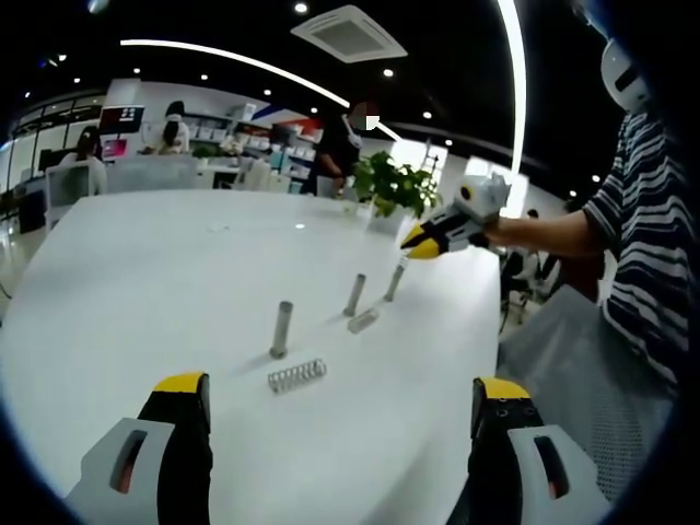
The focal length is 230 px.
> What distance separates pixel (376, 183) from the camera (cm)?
89.7 centimeters
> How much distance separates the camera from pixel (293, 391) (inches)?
6.9 inches
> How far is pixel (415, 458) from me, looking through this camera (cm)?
13.3 centimeters
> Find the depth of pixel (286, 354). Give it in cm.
21.2 centimeters
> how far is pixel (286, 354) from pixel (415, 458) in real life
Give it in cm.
15.3 centimeters
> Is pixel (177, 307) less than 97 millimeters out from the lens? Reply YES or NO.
NO
